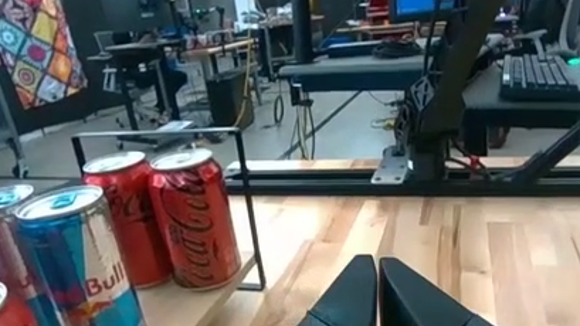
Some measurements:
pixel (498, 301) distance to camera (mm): 418
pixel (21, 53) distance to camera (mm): 5282
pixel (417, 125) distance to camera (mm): 645
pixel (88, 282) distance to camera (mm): 307
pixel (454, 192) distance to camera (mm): 661
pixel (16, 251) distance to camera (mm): 329
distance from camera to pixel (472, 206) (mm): 619
